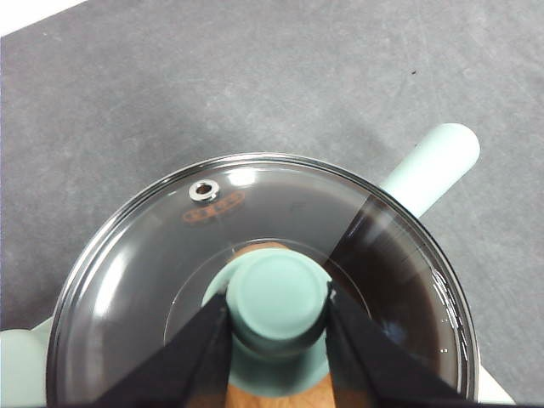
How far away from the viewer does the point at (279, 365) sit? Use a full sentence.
The z-distance from the camera to the point at (279, 365) is 0.118 m.
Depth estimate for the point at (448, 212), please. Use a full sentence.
The photo places the point at (448, 212) at a depth of 0.336 m.
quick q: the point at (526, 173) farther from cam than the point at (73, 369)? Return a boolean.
true
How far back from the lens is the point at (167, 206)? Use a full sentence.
Measured from the camera, the point at (167, 206) is 0.167 m away.
